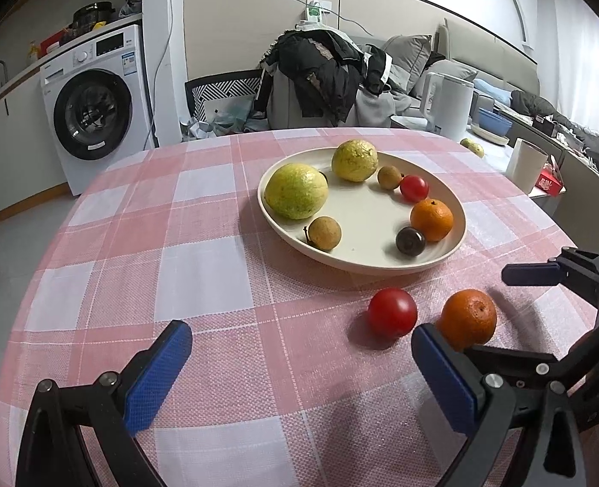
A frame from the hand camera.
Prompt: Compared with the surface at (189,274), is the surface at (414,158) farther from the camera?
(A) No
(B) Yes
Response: B

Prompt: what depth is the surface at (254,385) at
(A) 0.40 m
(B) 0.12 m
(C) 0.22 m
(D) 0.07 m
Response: B

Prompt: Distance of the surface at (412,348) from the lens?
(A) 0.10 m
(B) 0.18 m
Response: A

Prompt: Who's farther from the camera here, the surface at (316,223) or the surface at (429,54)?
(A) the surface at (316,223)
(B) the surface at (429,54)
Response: B

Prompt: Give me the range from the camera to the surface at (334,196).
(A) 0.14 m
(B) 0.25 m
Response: B

